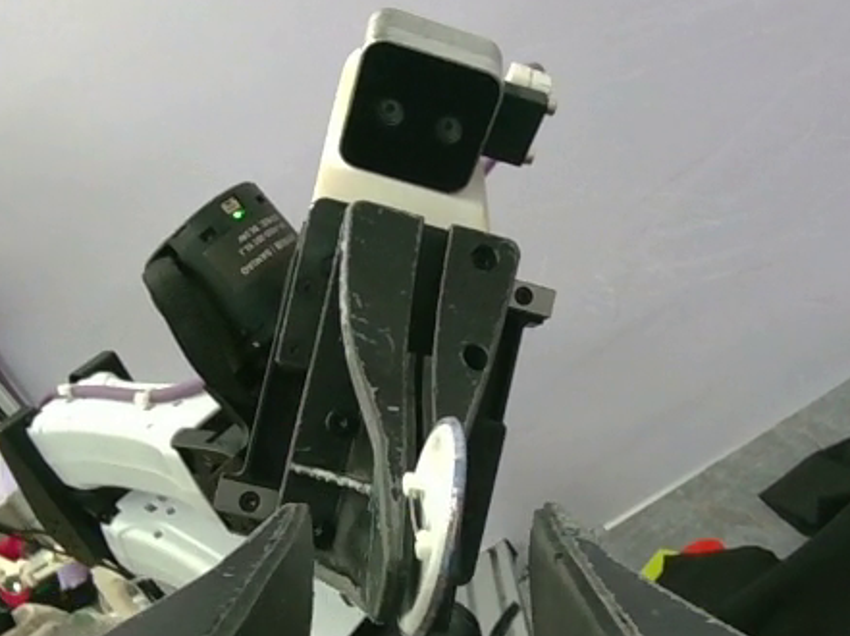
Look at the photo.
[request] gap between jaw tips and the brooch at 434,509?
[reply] 17 millimeters
